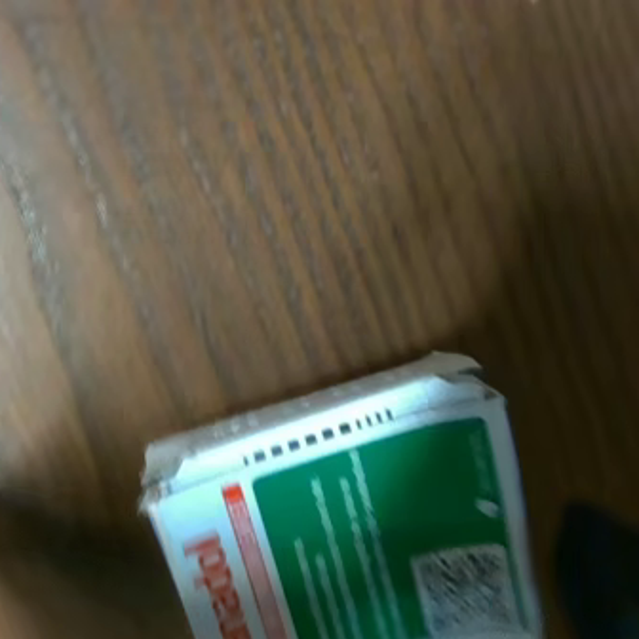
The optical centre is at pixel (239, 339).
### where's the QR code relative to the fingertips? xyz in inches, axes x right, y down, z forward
(1.3, 0.0, -0.1)

